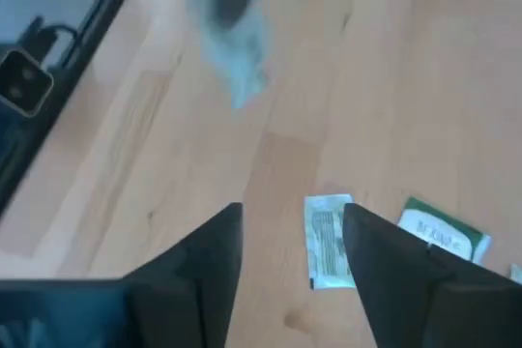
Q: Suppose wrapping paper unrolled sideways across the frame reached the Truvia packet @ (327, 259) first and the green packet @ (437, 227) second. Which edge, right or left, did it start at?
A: left
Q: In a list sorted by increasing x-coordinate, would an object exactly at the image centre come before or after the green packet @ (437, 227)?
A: before
